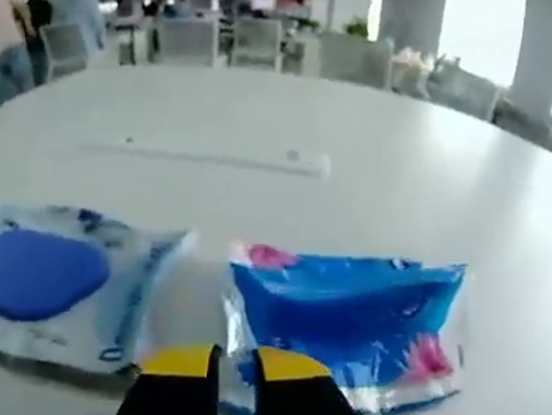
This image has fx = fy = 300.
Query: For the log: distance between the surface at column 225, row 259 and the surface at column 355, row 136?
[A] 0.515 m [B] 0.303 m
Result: [B] 0.303 m
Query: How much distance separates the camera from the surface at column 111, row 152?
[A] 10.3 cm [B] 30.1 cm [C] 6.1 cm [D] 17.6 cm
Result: [B] 30.1 cm
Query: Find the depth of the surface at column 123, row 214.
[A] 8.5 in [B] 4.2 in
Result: [A] 8.5 in
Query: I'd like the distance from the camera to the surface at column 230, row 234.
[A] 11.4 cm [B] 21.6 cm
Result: [B] 21.6 cm
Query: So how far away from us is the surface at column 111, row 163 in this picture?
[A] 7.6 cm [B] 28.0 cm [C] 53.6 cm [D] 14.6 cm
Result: [B] 28.0 cm
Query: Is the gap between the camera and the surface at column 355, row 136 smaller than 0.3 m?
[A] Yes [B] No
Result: [B] No
